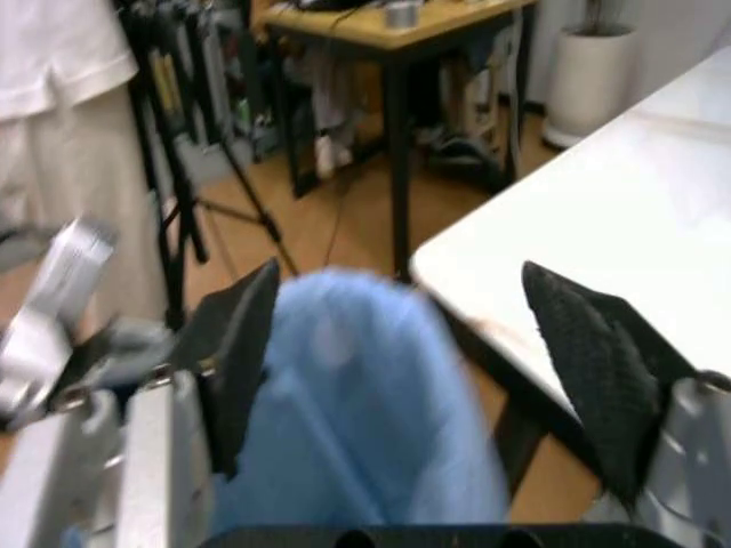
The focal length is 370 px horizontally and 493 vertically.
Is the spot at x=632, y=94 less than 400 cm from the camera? yes
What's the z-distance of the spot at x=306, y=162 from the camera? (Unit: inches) 91.7 in
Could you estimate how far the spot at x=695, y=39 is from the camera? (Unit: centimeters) 189.7 cm
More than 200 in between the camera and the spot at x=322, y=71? no
